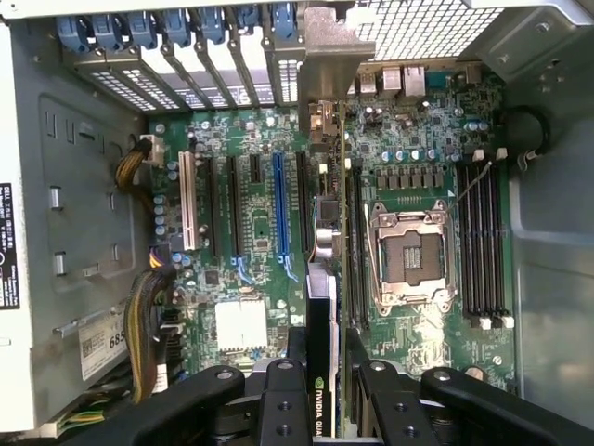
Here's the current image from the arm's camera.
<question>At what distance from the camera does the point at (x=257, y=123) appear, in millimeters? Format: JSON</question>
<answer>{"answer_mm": 327}</answer>
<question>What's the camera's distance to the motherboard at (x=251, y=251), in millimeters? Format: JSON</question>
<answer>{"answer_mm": 330}</answer>
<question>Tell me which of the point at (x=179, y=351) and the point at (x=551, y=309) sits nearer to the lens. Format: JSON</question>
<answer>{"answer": "point at (x=551, y=309)"}</answer>
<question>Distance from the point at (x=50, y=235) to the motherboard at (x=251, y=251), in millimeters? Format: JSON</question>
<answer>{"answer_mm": 159}</answer>
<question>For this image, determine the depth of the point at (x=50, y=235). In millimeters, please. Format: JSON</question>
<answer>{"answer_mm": 206}</answer>
